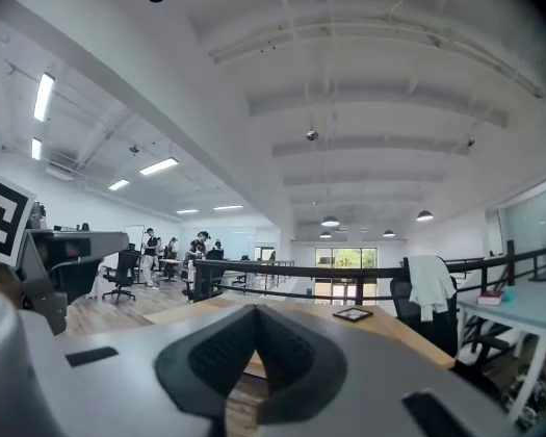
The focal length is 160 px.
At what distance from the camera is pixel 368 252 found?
542.1cm

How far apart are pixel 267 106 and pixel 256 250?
4.384m

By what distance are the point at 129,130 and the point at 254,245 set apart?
4.871m

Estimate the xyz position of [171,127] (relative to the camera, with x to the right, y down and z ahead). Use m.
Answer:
(-0.899, -0.847, 1.146)

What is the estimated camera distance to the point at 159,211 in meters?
4.903

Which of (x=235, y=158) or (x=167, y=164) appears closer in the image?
(x=235, y=158)

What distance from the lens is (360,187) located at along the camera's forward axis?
4.618 meters

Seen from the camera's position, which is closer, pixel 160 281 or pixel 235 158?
pixel 235 158

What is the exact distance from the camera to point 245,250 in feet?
17.899

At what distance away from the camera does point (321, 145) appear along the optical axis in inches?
134.12

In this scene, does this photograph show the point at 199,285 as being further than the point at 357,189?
No

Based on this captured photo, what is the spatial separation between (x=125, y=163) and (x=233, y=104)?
12.365 feet

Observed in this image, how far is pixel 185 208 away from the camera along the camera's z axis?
546.4 centimetres

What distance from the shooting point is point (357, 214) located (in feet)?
18.678

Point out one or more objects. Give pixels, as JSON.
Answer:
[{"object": "table", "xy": [392, 331]}]

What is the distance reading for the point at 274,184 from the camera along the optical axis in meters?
3.993

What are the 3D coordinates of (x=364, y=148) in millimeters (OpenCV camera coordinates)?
(2070, -1583, 3180)

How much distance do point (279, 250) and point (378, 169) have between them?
386.8 centimetres
